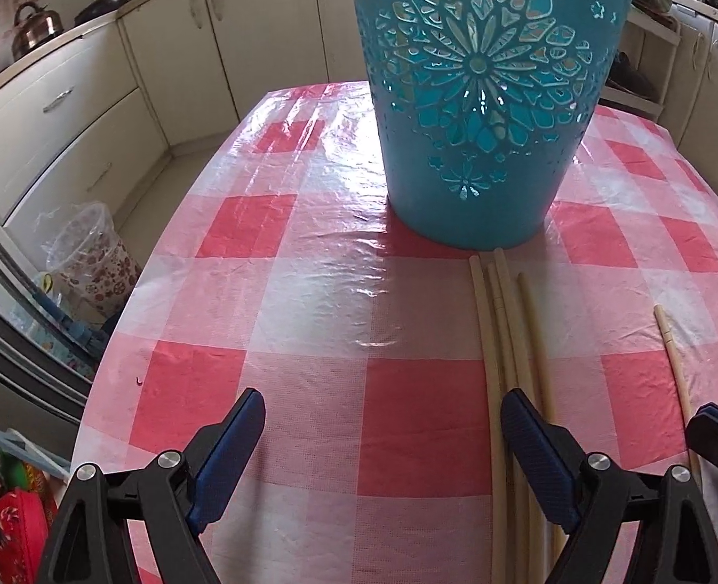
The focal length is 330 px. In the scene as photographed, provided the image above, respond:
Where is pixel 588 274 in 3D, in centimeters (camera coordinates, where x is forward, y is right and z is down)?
(15.0, 12.7, -1.1)

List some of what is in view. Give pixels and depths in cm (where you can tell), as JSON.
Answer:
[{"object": "patterned bin", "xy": [89, 261]}, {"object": "blue cut-out plastic basket", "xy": [484, 95], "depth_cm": 9.5}]

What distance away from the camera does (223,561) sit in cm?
8.6

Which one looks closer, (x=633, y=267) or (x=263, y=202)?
(x=633, y=267)

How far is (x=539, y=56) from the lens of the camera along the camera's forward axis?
0.075 metres

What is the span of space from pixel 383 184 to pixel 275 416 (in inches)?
6.06

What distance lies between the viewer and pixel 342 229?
0.184 metres

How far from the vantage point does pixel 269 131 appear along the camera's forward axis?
0.267 meters

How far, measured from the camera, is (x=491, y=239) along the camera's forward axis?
15.9 cm

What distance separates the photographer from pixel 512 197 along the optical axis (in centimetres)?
13.4

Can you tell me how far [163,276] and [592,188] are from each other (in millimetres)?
303

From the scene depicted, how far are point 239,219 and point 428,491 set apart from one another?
184mm

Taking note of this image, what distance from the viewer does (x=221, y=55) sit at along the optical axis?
85.7 centimetres

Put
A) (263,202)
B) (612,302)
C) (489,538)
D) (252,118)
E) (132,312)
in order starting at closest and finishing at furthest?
1. (489,538)
2. (612,302)
3. (132,312)
4. (263,202)
5. (252,118)

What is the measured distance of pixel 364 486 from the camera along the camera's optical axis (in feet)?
0.341

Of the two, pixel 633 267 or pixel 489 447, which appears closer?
pixel 489 447

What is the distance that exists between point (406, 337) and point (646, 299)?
0.145 metres

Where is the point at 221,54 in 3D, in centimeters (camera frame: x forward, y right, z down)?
(85.3, -49.6, -83.3)
